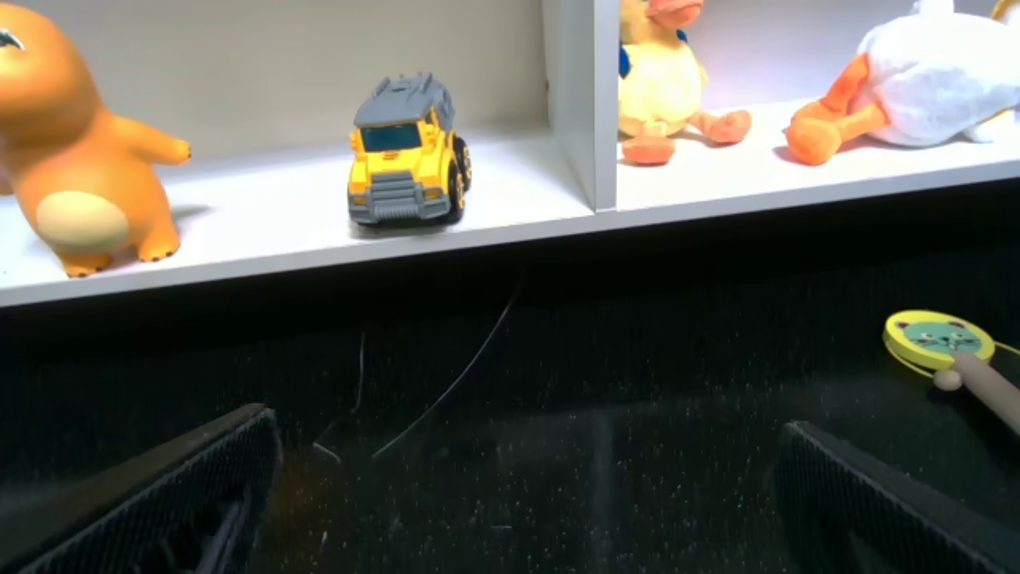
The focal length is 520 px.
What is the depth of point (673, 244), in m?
0.432
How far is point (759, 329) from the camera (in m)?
0.336
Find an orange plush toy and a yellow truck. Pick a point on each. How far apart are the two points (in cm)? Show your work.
Orange plush toy: pixel (80, 153), depth ≈ 27.3 cm
Yellow truck: pixel (408, 184), depth ≈ 27.7 cm
Gap in the image plane ≈ 17.5 cm
Depth gap = 27.7 − 27.3 = 0.4 cm
Distance = √(gap in the image plane² + depth gap²) = √(17.5² + 0.4²) = 17.5 cm
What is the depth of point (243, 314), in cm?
41.0
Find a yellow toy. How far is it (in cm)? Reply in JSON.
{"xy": [663, 78], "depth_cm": 34.0}
